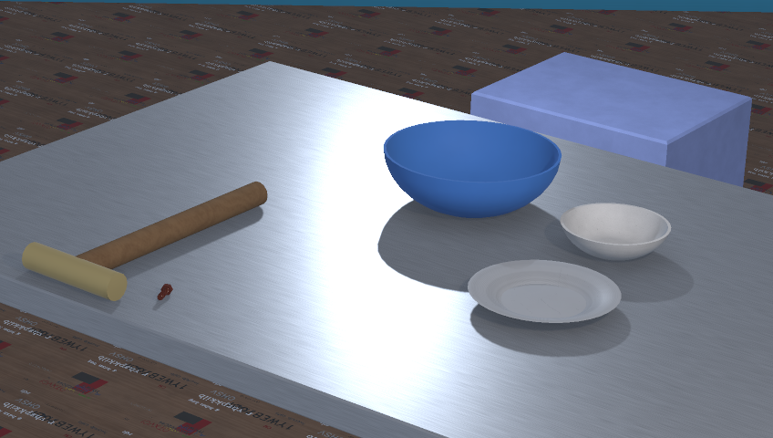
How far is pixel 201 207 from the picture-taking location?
2121 millimetres

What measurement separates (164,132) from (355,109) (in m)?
0.235

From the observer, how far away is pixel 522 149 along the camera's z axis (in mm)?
2266

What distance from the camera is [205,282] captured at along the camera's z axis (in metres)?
2.016

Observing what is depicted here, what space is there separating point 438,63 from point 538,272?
10.296 feet

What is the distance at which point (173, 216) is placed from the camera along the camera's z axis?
209.6 centimetres

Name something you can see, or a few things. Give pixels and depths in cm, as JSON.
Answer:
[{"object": "hammer", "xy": [137, 244], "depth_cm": 204.4}]

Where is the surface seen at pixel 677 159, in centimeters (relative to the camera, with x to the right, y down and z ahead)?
(45.3, -9.3, 333.4)

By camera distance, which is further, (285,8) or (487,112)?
(285,8)

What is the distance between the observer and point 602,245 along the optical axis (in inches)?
81.23

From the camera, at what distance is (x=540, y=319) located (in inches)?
76.09

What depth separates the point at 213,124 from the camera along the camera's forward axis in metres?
2.418

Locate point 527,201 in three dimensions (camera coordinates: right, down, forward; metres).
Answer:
(0.142, -0.018, 2.162)

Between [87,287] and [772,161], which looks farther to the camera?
[772,161]

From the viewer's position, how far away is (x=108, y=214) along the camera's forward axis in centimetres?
216.1

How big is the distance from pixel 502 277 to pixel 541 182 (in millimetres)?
163

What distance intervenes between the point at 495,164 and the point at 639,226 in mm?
200

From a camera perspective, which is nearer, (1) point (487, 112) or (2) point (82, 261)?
(2) point (82, 261)
